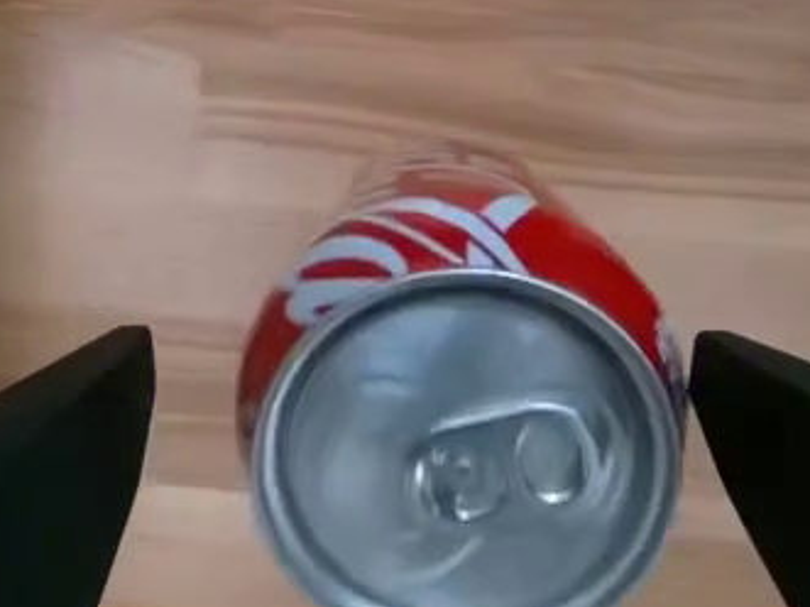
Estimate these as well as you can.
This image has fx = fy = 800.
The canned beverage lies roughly 1.0 cm from the fingertips.
